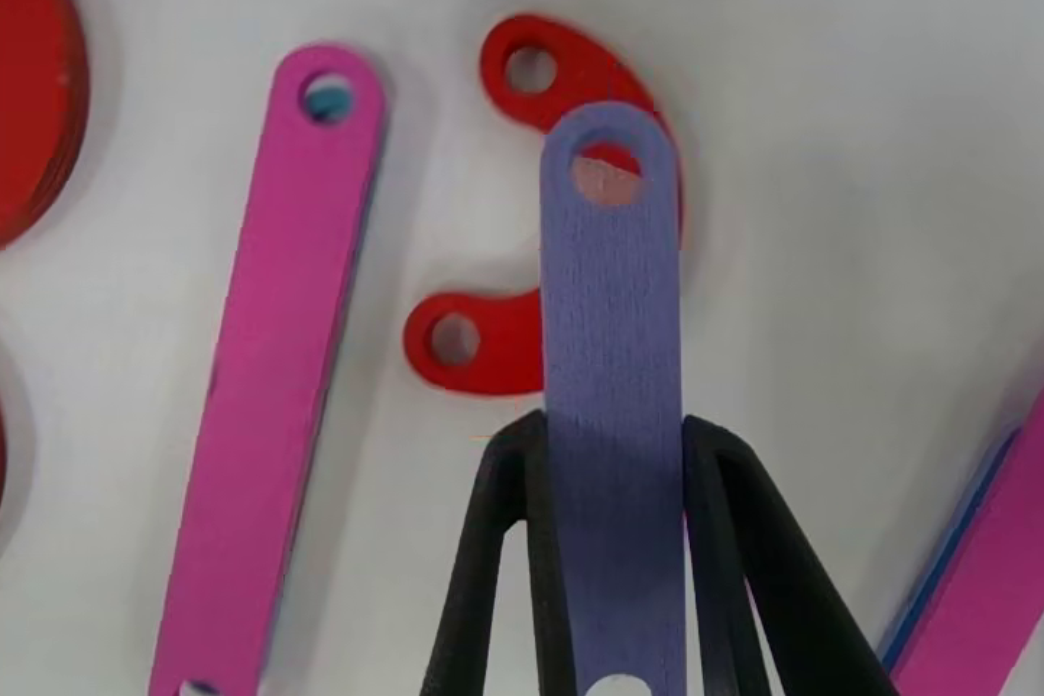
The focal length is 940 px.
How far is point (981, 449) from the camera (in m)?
0.182
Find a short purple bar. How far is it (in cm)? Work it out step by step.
Position in the image: (612, 408)
Opposite edges: (548, 439), (681, 437)
Size in the image = √((681 − 548)² + (439 − 437)²) = 133 px
True size ≈ 1.8 cm
Distance = focal length × true size ÷ size in the image = 940 × 1.8 ÷ 133 = 12.7 cm
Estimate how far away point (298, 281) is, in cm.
16.5
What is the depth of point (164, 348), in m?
0.176
